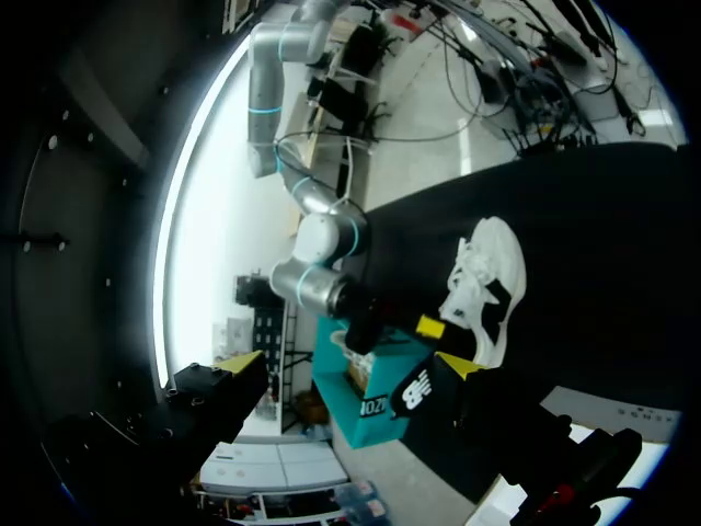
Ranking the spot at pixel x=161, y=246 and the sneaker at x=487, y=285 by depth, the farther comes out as the spot at pixel x=161, y=246.
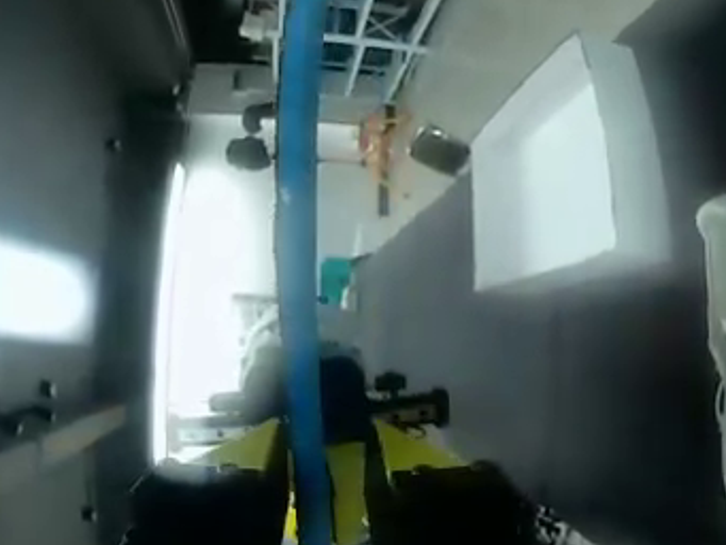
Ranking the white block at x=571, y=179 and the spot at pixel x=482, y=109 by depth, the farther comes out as the spot at pixel x=482, y=109.
